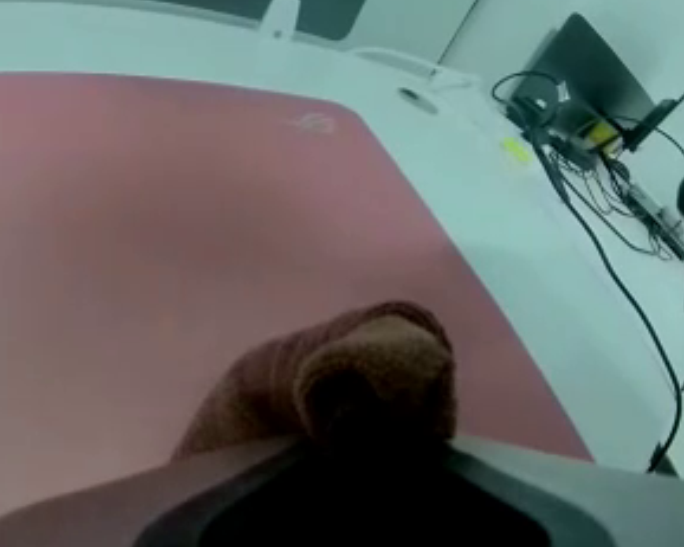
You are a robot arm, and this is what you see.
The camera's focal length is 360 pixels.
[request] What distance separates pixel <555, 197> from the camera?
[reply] 45.7 cm
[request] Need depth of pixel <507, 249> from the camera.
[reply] 29.6 cm
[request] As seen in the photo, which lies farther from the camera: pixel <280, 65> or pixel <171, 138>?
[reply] pixel <280, 65>
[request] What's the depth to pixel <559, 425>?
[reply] 18.9 cm
